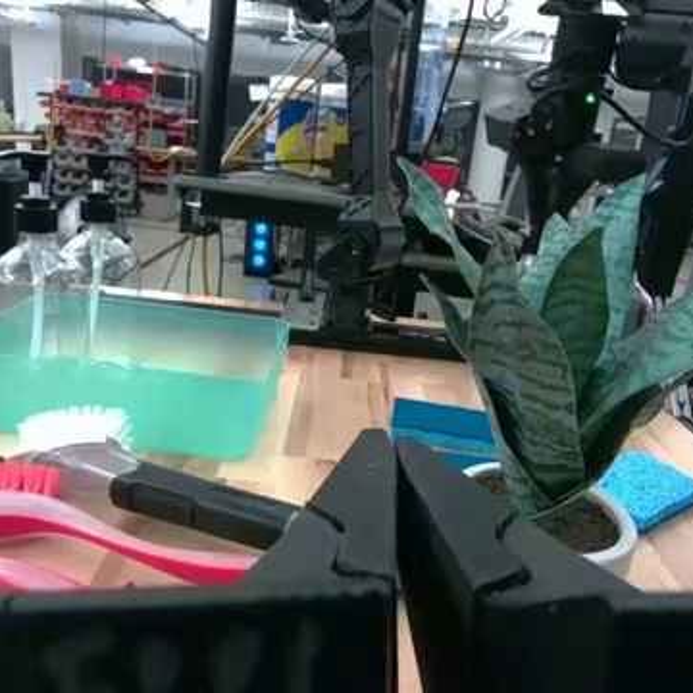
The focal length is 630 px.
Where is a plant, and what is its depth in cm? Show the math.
Pixel: (574, 372)
Endpoints: (601, 473), (622, 185)
Span in the image = √((622 - 601)² + (473 - 185)²) = 289 px
True span ≈ 14.0 cm
Distance from the camera = focal length · true span / span in the image = 630 · 14.0 / 289 = 30.5 cm
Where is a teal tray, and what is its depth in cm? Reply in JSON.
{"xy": [214, 353], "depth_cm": 61.9}
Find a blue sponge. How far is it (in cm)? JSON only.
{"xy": [655, 491], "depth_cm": 48.2}
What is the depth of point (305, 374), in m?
0.675
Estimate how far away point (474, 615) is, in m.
0.062
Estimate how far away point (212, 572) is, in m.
0.332
